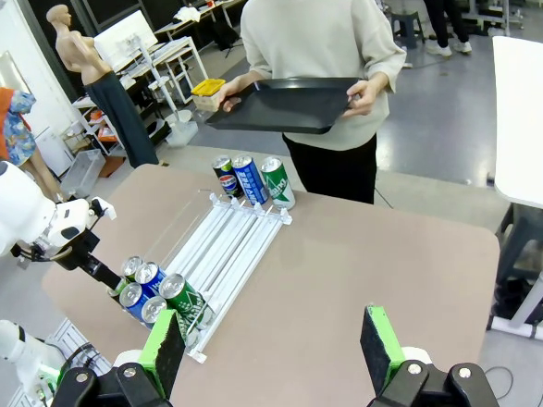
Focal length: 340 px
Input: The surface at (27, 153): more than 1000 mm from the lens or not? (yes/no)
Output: yes
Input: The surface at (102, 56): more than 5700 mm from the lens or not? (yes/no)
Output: no
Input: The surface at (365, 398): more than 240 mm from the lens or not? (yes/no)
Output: yes
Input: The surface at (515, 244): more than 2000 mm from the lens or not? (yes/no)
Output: no
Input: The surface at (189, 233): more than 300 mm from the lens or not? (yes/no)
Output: yes
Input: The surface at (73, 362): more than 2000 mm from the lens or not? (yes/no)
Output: no
